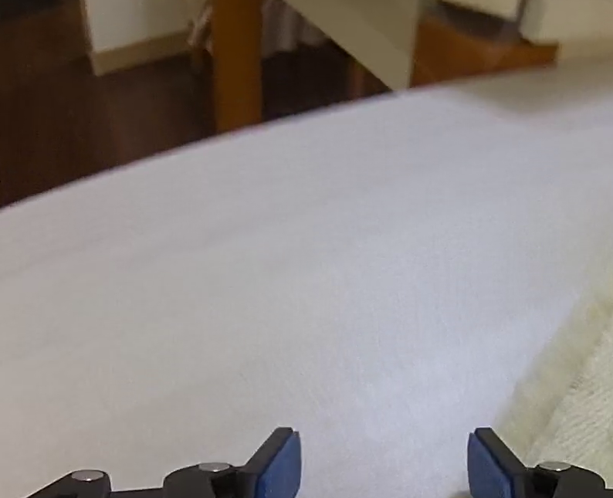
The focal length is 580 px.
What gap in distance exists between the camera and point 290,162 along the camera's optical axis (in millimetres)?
305

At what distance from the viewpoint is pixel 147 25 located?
1.730 meters

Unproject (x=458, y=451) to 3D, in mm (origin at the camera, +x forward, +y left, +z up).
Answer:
(184, -51, -69)

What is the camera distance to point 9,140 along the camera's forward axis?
5.014 feet

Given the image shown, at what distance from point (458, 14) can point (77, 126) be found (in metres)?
1.406

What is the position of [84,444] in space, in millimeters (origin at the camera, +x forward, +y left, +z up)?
(188, 81, -67)

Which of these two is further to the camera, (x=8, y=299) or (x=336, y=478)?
(x=8, y=299)

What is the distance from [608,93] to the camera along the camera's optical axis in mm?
377

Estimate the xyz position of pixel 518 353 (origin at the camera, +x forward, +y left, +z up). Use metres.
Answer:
(0.213, -0.083, -0.040)

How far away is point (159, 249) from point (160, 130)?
134.1cm

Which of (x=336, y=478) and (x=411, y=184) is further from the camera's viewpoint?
(x=411, y=184)

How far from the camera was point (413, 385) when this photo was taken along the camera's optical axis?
204mm

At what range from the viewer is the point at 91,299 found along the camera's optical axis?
237 millimetres

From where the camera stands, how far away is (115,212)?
0.913ft

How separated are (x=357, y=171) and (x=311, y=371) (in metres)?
0.125

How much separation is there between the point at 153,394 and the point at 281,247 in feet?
0.293

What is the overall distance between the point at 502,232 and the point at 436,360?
84 mm

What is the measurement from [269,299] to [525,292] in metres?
0.109

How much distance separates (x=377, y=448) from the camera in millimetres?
186

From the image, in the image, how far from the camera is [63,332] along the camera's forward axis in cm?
22.5

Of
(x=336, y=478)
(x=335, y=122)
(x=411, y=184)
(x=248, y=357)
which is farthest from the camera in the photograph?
(x=335, y=122)

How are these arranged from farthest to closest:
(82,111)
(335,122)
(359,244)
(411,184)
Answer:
1. (82,111)
2. (335,122)
3. (411,184)
4. (359,244)
